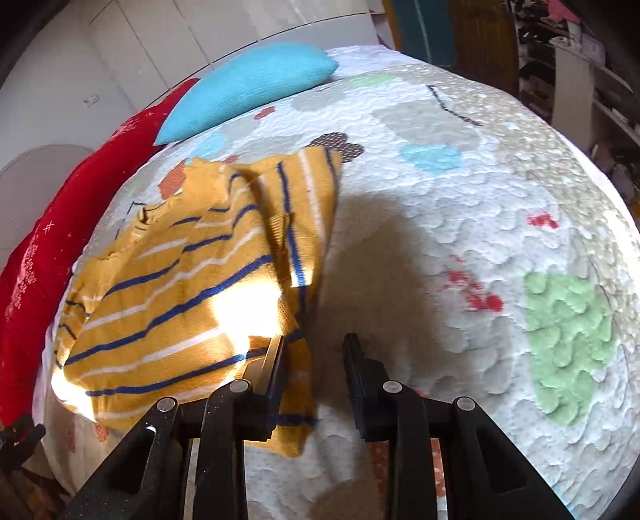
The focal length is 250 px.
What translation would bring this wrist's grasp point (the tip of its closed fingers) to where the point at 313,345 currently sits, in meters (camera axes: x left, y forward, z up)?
(0.003, 0.000, -0.001)

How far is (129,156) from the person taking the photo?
1.720 feet

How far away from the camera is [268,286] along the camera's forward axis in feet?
0.398

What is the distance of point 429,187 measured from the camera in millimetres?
160

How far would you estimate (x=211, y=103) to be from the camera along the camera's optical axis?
383 mm

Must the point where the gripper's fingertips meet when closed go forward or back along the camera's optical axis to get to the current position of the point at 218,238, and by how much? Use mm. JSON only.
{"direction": "forward", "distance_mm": 26}

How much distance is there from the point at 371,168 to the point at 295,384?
175 mm

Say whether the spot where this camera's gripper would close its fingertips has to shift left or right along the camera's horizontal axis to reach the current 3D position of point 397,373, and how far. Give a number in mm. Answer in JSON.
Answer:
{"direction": "right", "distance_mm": 38}

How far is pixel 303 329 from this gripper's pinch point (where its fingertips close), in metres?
0.012

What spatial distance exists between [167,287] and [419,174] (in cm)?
20.3

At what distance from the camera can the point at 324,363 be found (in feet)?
0.399

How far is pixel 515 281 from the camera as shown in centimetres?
10.5

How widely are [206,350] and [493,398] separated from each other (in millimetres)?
150

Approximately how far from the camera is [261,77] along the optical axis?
0.350 metres

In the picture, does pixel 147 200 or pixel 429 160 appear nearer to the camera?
pixel 429 160

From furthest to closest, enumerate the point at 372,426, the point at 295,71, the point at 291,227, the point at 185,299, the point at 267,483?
the point at 295,71
the point at 291,227
the point at 185,299
the point at 267,483
the point at 372,426

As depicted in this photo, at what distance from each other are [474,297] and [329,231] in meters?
0.101

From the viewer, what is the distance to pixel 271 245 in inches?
5.66

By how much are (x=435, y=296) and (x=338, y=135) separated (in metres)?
0.211

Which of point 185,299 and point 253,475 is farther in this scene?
point 185,299

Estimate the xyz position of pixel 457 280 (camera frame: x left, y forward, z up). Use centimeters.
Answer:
(-7.8, 12.0, -0.3)

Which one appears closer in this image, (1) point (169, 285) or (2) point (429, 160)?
(1) point (169, 285)

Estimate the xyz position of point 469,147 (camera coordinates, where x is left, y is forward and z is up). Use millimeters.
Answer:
(-138, 167, 116)

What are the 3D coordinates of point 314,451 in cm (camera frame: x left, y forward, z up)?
(0.1, 9.7, -8.5)

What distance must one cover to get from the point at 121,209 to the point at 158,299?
44.8cm

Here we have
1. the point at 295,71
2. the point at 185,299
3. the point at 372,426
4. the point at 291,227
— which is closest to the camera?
the point at 372,426

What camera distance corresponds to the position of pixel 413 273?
131mm
